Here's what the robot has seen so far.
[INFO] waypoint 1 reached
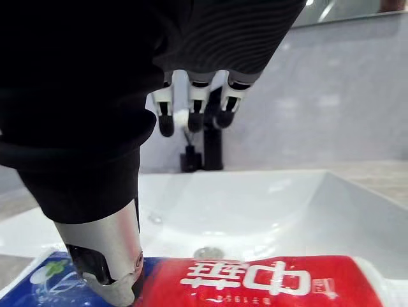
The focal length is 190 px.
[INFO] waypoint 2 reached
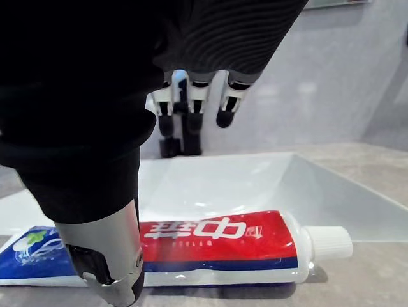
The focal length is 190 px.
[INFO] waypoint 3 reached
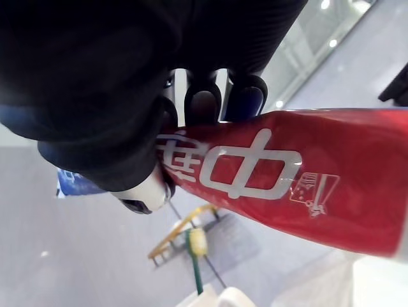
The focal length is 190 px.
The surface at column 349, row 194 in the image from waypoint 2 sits 7.1 in from the camera.
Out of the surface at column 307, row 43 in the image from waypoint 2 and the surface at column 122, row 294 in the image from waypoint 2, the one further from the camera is the surface at column 307, row 43 in the image from waypoint 2.
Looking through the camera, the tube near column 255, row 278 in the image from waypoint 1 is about 3.3 in away.
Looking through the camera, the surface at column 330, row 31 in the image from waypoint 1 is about 16.6 in away.
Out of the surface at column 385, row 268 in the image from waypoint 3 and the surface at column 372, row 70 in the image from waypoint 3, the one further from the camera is the surface at column 372, row 70 in the image from waypoint 3.
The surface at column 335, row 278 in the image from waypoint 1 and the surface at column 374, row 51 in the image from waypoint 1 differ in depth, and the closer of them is the surface at column 335, row 278 in the image from waypoint 1.
